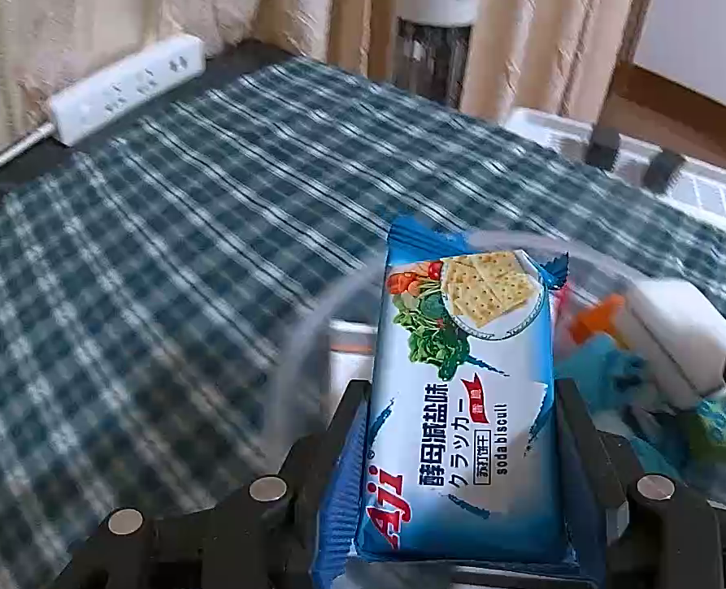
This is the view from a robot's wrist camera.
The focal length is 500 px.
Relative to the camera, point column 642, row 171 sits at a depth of 0.604 meters.
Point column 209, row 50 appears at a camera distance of 0.532 meters.
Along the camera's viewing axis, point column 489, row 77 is 0.912 meters out.
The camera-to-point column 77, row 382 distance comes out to 0.249 meters.
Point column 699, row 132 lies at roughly 2.061 meters from the camera.
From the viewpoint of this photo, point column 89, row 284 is 0.298 meters away.
